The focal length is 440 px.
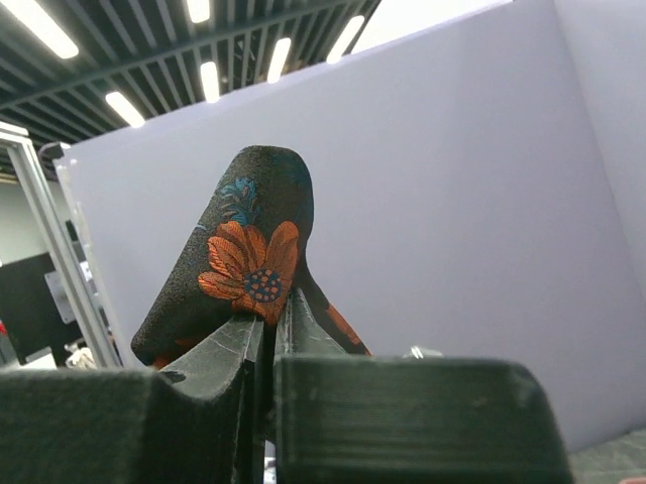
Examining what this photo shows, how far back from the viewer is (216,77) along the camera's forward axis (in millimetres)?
4012

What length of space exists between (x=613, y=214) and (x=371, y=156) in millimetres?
501

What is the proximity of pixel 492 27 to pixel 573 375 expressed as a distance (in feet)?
2.311

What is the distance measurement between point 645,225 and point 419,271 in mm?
426

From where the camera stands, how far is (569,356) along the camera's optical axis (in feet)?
2.988

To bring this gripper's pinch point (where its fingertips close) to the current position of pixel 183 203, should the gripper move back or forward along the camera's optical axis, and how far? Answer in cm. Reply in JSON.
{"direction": "forward", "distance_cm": 64.6}

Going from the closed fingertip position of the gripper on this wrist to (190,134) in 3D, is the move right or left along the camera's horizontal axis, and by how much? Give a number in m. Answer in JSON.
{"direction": "left", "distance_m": 0.230}

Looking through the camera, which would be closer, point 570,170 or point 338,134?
point 338,134

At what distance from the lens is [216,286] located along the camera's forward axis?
12.2 cm

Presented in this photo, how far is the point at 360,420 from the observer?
0.031 meters

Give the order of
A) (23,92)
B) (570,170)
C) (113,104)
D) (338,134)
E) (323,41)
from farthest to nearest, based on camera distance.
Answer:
(323,41), (113,104), (23,92), (570,170), (338,134)

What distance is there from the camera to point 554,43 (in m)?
0.850

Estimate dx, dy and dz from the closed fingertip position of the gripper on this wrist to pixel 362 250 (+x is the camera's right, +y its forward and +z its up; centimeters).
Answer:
(8.9, 69.1, 0.2)

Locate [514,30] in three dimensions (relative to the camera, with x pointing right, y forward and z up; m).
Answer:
(0.358, 0.838, 0.398)

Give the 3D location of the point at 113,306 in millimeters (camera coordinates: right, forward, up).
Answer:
(-393, 795, -120)

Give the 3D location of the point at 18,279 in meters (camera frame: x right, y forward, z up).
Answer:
(-0.608, 0.833, -0.076)

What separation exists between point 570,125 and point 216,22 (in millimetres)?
3216

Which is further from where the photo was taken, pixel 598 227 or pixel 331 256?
pixel 598 227

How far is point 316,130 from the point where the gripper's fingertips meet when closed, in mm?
701

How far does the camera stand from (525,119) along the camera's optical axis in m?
0.857

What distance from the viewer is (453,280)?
86.8cm

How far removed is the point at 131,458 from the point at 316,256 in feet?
2.626

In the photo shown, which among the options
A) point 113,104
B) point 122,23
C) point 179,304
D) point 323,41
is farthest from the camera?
point 323,41

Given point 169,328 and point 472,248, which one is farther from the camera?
point 472,248

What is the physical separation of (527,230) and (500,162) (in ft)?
0.472

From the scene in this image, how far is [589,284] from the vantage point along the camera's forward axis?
0.906 m

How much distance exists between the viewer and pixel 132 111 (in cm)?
395.7
